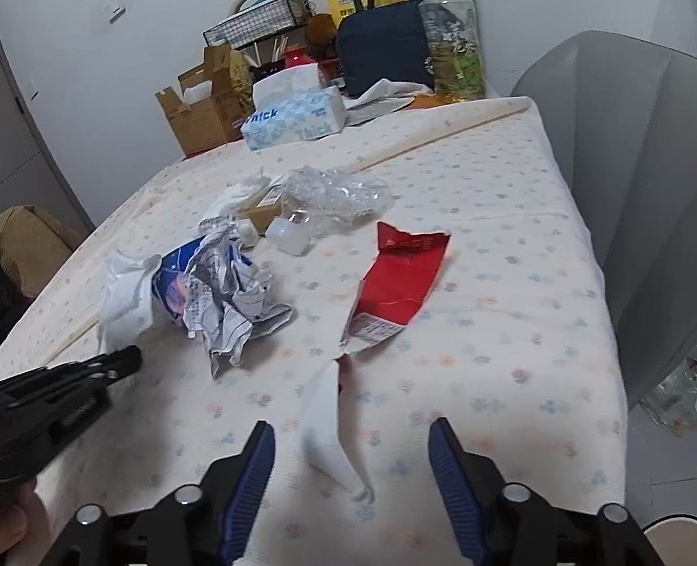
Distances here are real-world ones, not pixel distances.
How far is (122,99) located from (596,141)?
1473mm

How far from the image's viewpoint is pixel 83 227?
1.527 metres

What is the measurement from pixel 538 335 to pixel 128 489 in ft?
0.804

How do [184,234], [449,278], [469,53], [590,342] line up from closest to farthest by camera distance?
1. [590,342]
2. [449,278]
3. [184,234]
4. [469,53]

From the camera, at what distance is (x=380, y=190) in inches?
11.77

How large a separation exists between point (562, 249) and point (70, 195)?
2066mm

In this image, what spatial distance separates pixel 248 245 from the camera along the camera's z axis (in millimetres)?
297

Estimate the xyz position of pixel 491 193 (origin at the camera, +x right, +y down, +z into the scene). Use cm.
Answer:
(12.0, -8.0, 28.2)

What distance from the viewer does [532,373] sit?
153mm

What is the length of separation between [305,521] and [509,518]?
0.317 ft

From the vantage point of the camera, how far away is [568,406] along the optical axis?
135mm

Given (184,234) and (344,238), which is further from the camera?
(184,234)

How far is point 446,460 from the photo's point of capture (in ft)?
0.303

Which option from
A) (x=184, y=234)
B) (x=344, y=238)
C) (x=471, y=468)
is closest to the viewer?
(x=471, y=468)

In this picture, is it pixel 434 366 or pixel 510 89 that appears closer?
pixel 434 366

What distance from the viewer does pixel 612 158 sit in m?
0.421

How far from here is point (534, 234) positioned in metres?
0.229

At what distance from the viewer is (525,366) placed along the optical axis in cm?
15.7

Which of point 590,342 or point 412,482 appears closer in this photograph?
point 412,482

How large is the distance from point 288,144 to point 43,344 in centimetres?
41.1

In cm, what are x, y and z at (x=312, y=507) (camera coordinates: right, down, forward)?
(-1.6, 9.5, 13.0)

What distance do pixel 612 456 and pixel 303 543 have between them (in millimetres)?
141

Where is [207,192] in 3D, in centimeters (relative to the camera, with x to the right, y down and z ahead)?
(-18.1, -12.2, 43.1)
